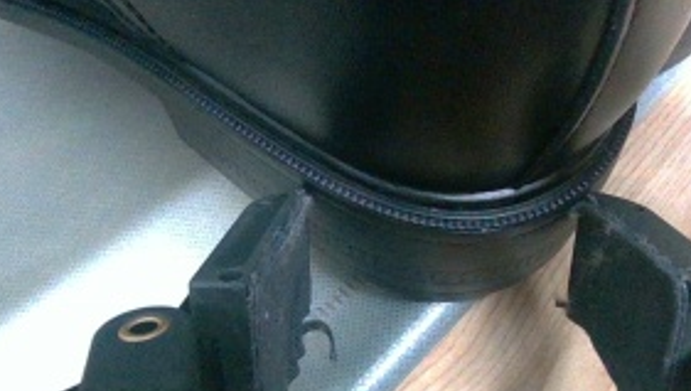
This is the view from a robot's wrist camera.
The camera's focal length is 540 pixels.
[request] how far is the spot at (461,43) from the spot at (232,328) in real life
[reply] Looks like 0.050 metres.
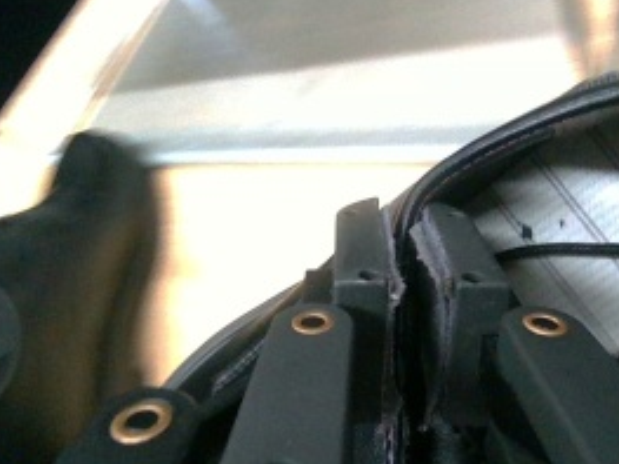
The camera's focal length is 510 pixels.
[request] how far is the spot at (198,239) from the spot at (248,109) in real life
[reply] Looks like 0.106 metres.
